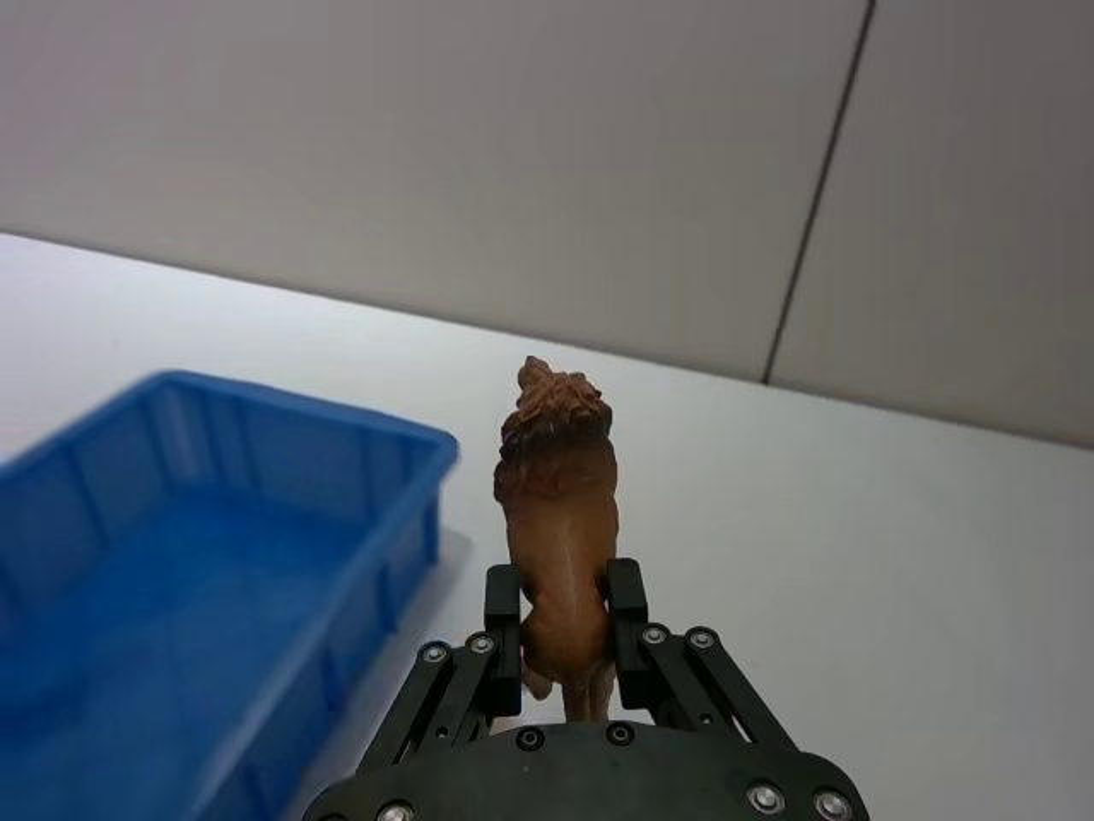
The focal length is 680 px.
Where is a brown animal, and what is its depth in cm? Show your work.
Location: (556, 469)
Edge pixels: (508, 541), (615, 537)
Size in pixels = sqrt((615 - 508)**2 + (541 - 537)**2) = 107 px
True size ~ 2.7 cm
Distance = focal length * true size / size in pixels = 680 * 2.7 / 107 = 17.2 cm
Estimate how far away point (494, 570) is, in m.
0.17
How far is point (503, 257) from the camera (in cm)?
56.3
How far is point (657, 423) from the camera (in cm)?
48.5
